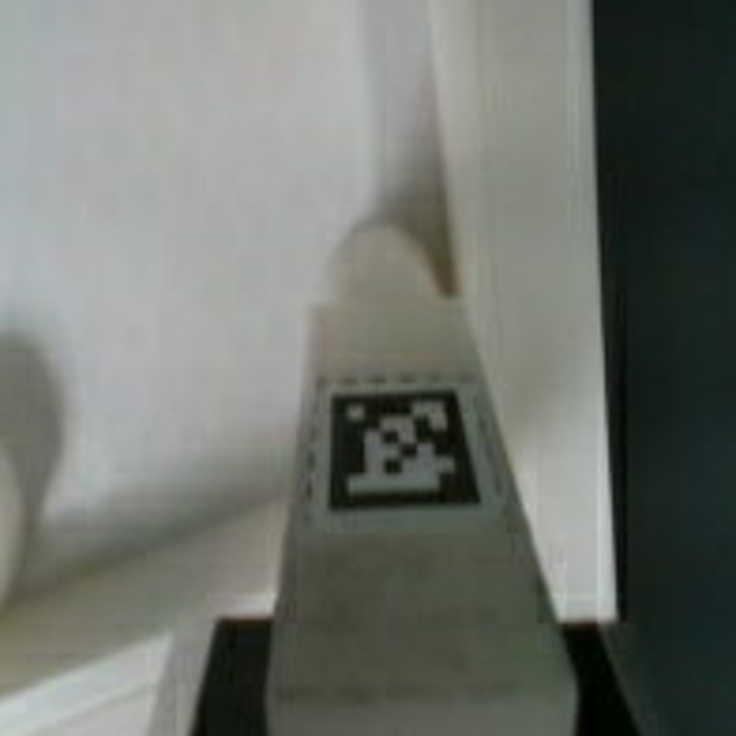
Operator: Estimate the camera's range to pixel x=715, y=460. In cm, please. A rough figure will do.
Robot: roughly 16 centimetres
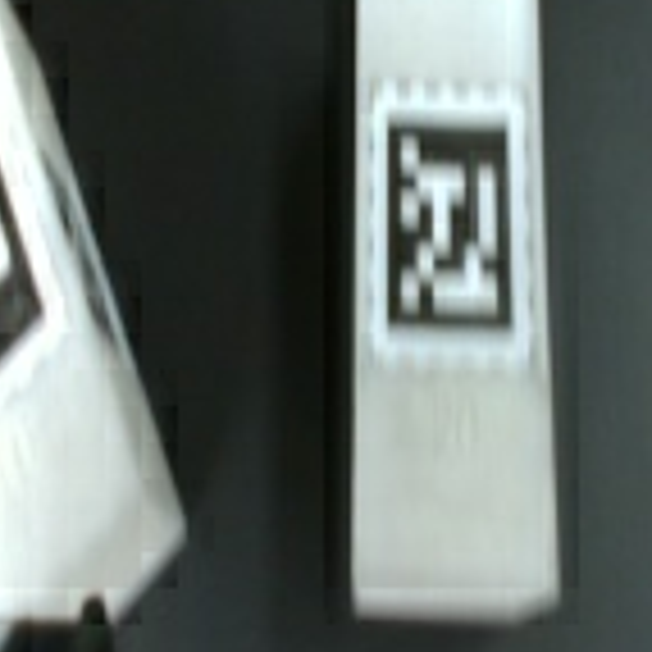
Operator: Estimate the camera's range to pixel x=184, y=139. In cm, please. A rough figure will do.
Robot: roughly 15 centimetres
